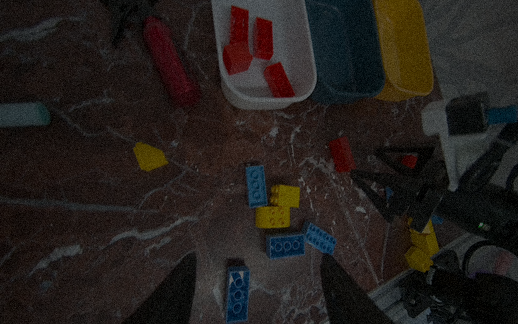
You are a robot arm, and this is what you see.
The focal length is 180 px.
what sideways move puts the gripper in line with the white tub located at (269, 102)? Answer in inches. right: 0.8 inches
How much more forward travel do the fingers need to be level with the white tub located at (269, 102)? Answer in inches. 8.7 inches
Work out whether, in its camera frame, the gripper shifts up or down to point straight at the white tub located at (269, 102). up
